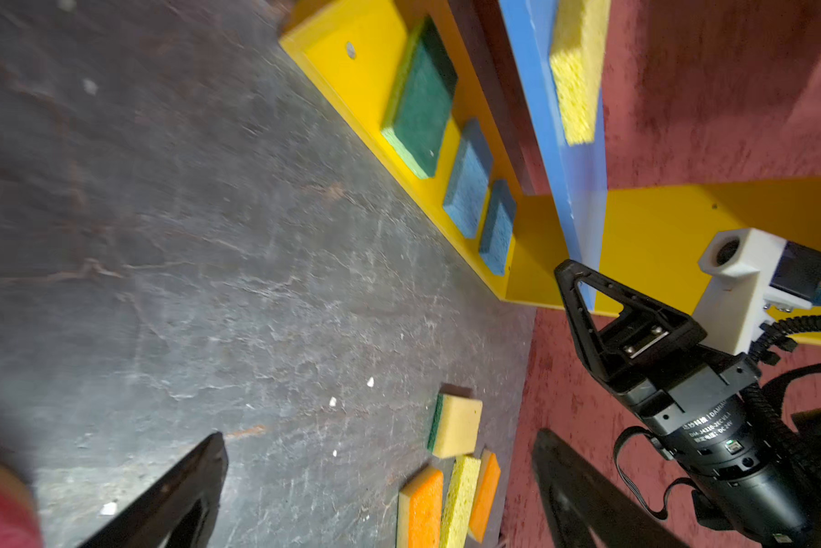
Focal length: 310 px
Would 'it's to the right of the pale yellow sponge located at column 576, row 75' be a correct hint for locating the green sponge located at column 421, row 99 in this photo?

No

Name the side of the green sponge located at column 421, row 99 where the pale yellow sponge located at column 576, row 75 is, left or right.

Right

